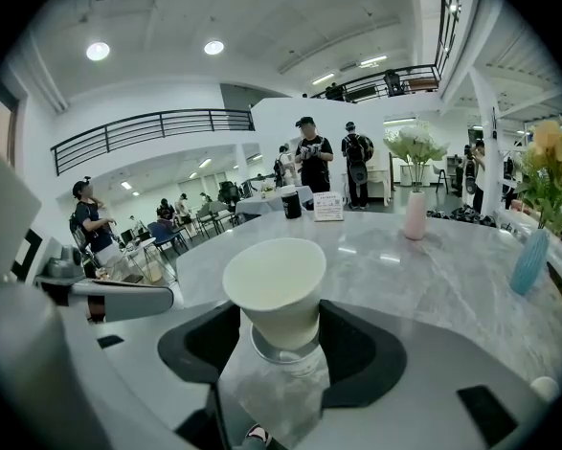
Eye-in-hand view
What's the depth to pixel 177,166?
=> 3.74 m
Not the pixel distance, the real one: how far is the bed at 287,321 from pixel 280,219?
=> I don't see a bed.
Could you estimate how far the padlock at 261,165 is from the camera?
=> There isn't a padlock in this view.
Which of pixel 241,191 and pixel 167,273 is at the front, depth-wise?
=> Pixel 167,273
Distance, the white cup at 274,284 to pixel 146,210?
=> 5.42 m
